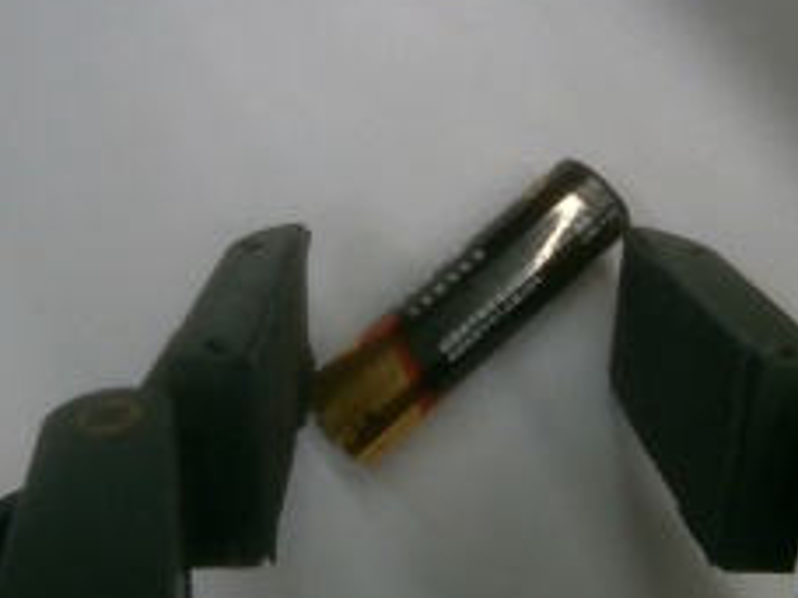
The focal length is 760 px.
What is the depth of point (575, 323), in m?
0.108
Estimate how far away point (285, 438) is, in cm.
7.9
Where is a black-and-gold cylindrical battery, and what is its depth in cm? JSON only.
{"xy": [488, 312], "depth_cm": 9.9}
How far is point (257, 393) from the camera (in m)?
0.067
